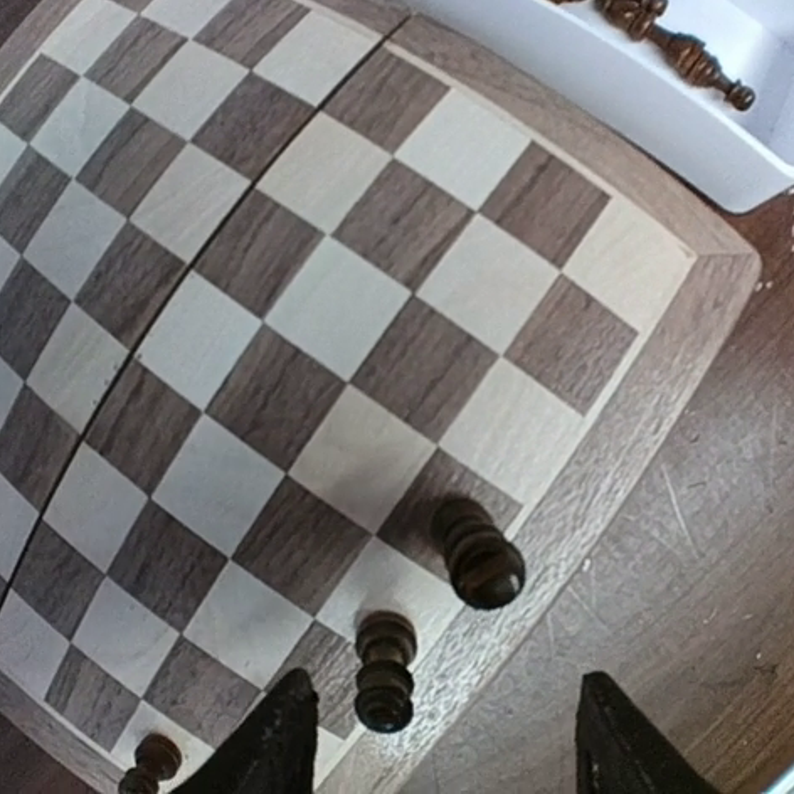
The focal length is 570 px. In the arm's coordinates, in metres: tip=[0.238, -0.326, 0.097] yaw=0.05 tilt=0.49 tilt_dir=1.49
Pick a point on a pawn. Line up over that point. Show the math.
Pawn: at (384, 638)
Spot straight below the gripper: (434, 605)
Gap right in the image ≈ -0.013 m
Gap up in the image ≈ -0.005 m
Image right, in the arm's axes = (cos(yaw), sin(yaw)) = (cos(0.05), sin(0.05)) = (0.999, 0.050)
Image up, in the arm's axes = (-sin(yaw), cos(yaw)) = (-0.050, 0.999)
Move = gap right × image right + gap up × image up = -0.013 × (0.999, 0.050) + (-0.005) × (-0.050, 0.999) = (-0.013, -0.006) m
New position = tip + move = (0.238, -0.326) + (-0.013, -0.006) = (0.225, -0.332) m
Length of the move = √((-0.013)² + (-0.006)²) = 0.014 m
Lined up already (within 0.02 m)? 0.014 < 0.02, so yes
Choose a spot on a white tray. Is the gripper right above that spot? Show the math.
White tray: at (781, 37)
Spot straight below the gripper: (434, 605)
Gap right in the image ≈ 0.155 m
Gap up in the image ≈ 0.225 m
Image right, in the arm's axes = (cos(yaw), sin(yaw)) = (cos(0.05), sin(0.05)) = (0.999, 0.050)
Image up, in the arm's axes = (-sin(yaw), cos(yaw)) = (-0.050, 0.999)
Move = gap right × image right + gap up × image up = 0.155 × (0.999, 0.050) + 0.225 × (-0.050, 0.999) = (0.144, 0.233) m
New position = tip + move = (0.238, -0.326) + (0.144, 0.233) = (0.382, -0.093) m
Length of the move = √(0.144² + 0.233²) = 0.274 m
Lined up (within 0.02 m)? 0.274 ≥ 0.02, so no
